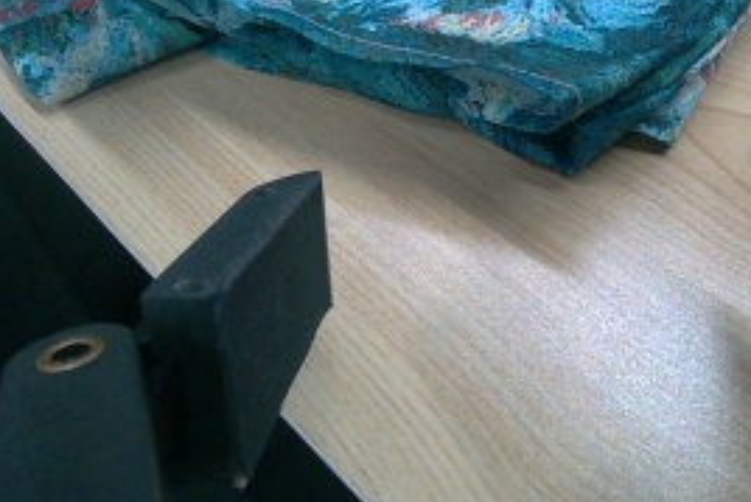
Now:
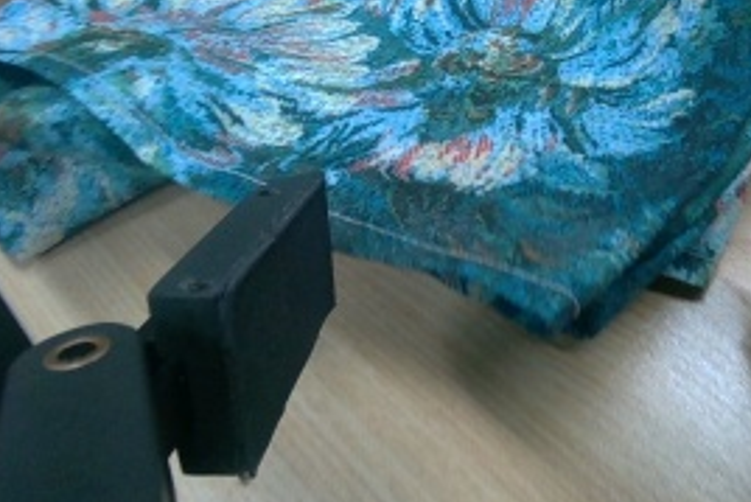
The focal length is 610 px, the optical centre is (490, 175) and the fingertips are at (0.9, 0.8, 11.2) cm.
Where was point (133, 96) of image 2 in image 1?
out of view
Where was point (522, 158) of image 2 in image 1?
[531, 25]
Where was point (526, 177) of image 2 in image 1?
[535, 37]
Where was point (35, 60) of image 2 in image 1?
out of view
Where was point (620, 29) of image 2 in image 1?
out of view
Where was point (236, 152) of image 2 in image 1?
out of view
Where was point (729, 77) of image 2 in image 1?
out of view
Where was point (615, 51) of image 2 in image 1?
out of view
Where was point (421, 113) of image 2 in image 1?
out of view
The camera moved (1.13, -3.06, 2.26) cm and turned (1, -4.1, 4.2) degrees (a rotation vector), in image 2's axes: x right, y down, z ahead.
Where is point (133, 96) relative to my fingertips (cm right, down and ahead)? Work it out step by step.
Match in image 1: out of view, so can't triangulate
Depth ≈ 12.2 cm
Right of the camera = (x - centre x) × depth / focal length = (133 - 490) × 12.2 / 610 = -7.1 cm
Down from the camera = (y - centre y) × depth / focal length = (96 - 175) × 12.2 / 610 = -1.6 cm
Offset = (right, down, depth) - fingertips = (-7.1, -1.6, 12.2) - (0.9, 0.8, 11.2) = (-8.0, -2.4, 1.0) cm
Is that point where the fingertips would close? no
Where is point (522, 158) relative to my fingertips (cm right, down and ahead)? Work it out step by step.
Match in image 1: (531, 25)
Lens distortion: small
Corrected for the turn = (531, 25) rotated by (-1, 4.1, -4.2) degrees = (564, 31)
Parallax in y = 31 - 158 = -127 px
Pixels from centre = 31 - 175 = -144 px
Depth = (focal length × move down - pixels from centre × move ahead) / parallax = (610 × (-3.06) - (-144) × 2.26) / (-127) = (-1866.6 - (-325.44)) / (-127) = -1541.16 / (-127) = 12.1 cm
Right of the camera = (x - centre x) × depth / focal length = (522 - 490) × 12.1 / 610 = 0.6 cm
Down from the camera = (y - centre y) × depth / focal length = (158 - 175) × 12.1 / 610 = -0.3 cm
Offset = (right, down, depth) - fingertips = (0.6, -0.3, 12.1) - (0.9, 0.8, 11.2) = (-0.3, -1.1, 0.9) cm
Is that point where the fingertips would close? maybe
